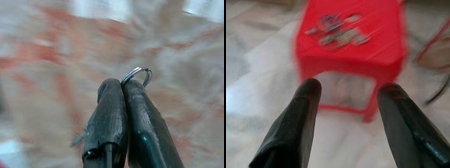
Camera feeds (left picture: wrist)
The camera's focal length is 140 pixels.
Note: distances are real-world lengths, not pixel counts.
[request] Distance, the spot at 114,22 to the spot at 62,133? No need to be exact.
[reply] 30 cm
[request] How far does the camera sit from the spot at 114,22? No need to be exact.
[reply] 27 cm
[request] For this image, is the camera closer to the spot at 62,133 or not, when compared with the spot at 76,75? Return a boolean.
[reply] false
